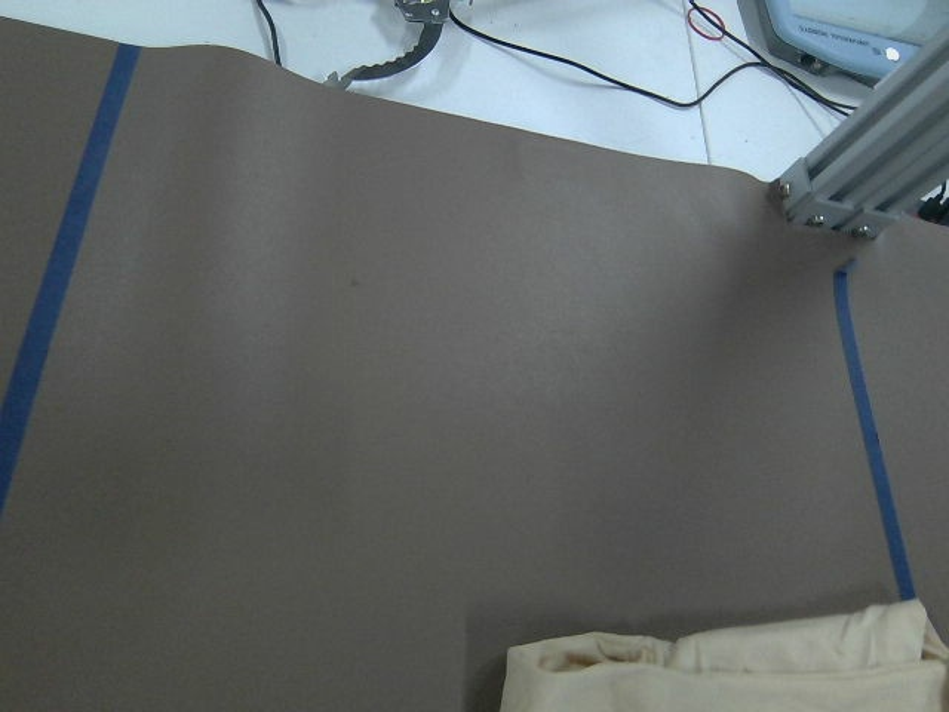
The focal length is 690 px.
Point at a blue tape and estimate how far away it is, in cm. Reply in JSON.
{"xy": [862, 396], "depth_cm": 37.5}
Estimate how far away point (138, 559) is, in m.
0.25
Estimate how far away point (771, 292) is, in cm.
38.7
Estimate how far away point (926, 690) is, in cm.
31.1
